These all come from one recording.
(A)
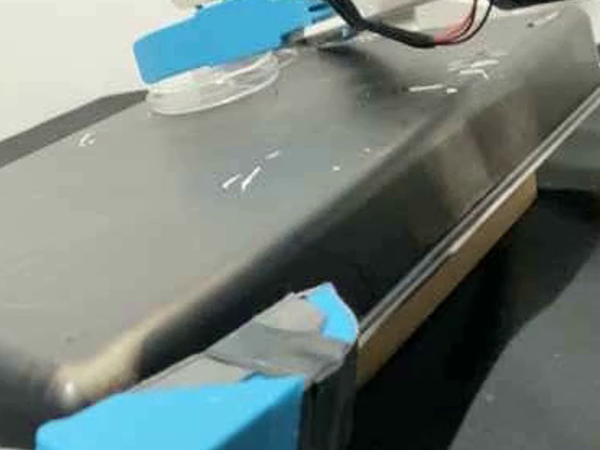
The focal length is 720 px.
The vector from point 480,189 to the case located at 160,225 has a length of 133 mm.
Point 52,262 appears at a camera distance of 243 mm.
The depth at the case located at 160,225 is 252 mm.
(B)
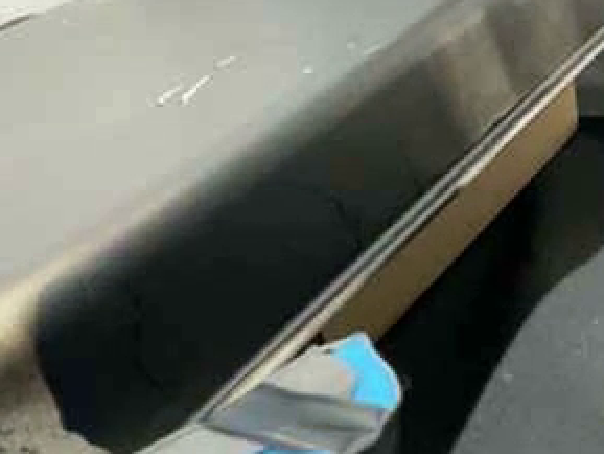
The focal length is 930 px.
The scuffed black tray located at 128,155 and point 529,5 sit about 152 mm from each other.
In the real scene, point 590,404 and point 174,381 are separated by 138 mm, point to point.
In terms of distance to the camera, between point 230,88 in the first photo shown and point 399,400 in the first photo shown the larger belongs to point 230,88 in the first photo shown.
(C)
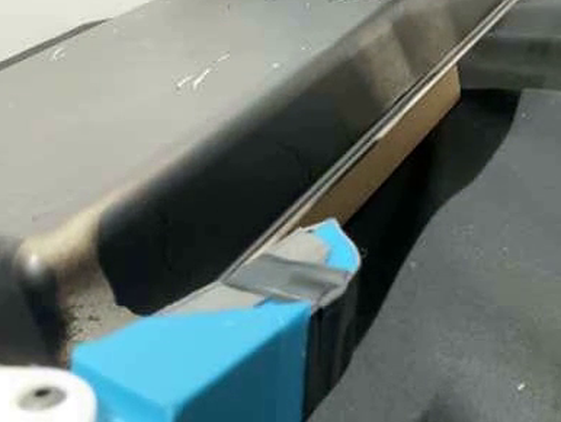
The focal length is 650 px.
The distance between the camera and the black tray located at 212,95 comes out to 246 mm.
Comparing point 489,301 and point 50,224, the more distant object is point 489,301.
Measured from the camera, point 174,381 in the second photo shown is 188 mm away.
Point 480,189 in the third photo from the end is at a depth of 304 mm.
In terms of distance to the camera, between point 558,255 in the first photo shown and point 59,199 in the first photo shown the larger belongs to point 558,255 in the first photo shown.
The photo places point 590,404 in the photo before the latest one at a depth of 273 mm.
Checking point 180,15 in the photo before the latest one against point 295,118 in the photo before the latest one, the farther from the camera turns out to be point 180,15 in the photo before the latest one.
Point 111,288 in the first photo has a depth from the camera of 212 mm.
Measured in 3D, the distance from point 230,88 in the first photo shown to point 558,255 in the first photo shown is 196 mm.
